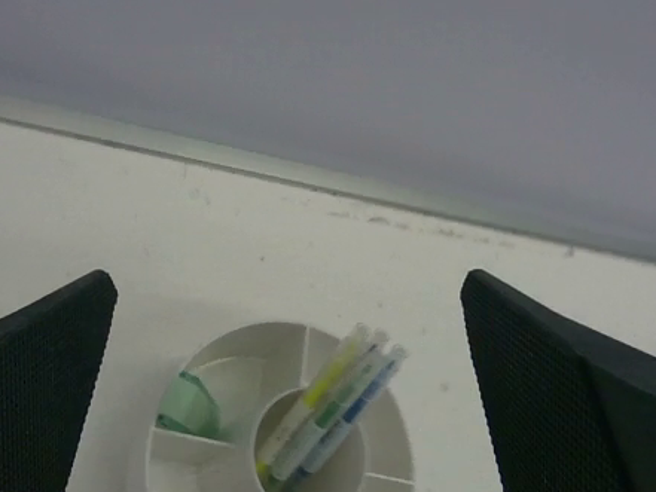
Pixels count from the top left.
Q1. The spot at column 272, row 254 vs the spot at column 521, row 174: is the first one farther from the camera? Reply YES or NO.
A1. NO

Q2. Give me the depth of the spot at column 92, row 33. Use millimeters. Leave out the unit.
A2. 391

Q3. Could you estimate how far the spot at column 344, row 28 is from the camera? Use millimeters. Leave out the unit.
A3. 398

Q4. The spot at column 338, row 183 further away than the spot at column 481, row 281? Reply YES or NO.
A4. YES

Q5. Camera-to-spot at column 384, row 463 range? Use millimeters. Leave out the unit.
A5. 333

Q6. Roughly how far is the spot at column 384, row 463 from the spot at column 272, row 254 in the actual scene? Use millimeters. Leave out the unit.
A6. 188

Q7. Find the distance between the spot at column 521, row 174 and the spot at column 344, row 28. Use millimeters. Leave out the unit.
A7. 260

